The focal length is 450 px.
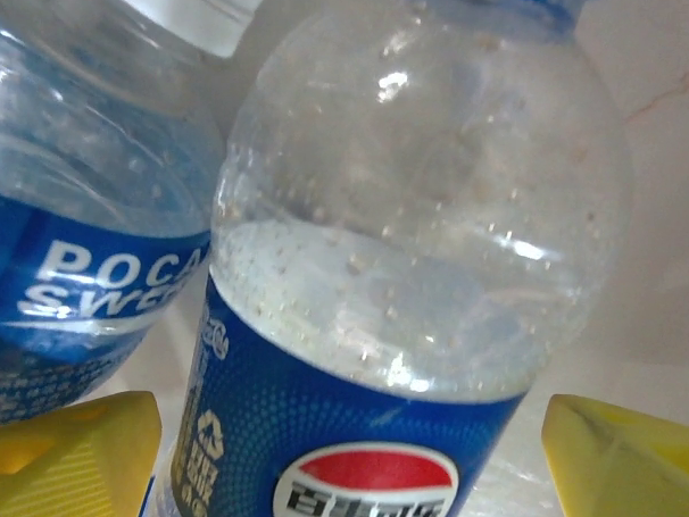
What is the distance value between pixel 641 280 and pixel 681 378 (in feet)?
0.096

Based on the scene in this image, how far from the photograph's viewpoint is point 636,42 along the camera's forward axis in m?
0.084

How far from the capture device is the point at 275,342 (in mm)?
68

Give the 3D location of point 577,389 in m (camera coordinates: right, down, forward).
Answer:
(0.059, 0.033, 0.112)

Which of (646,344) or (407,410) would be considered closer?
(407,410)

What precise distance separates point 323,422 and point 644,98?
87 mm

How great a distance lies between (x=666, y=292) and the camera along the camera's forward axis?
3.98 inches

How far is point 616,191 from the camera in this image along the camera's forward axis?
0.093 m

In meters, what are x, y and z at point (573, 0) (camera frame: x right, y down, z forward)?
(0.043, -0.048, 0.082)

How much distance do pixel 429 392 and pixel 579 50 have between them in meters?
0.071

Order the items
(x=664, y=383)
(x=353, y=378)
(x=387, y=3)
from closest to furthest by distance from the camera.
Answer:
(x=353, y=378) → (x=387, y=3) → (x=664, y=383)

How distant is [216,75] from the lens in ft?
0.317

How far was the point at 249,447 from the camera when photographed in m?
0.072

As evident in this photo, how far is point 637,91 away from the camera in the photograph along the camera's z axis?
0.087m

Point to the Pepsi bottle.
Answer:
[405, 323]

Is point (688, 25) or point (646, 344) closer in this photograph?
point (688, 25)

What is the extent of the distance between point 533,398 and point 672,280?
1.70 inches

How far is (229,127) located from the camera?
0.100 m
